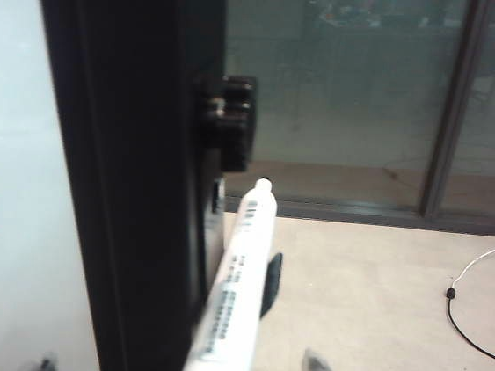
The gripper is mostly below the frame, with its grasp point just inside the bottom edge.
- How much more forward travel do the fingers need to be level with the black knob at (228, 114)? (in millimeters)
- About 20 millimeters.
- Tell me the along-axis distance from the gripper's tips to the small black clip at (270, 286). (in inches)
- Estimated 1.0 inches.
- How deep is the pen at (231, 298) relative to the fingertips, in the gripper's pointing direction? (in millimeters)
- 14 millimeters in the pointing direction.
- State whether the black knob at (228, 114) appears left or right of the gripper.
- That's right.
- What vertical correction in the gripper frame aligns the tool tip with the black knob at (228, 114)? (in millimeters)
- Move the gripper 55 millimeters up.
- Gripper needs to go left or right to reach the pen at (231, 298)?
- The answer is right.
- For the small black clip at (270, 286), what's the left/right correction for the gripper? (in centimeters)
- Something like 2.3 centimeters right.
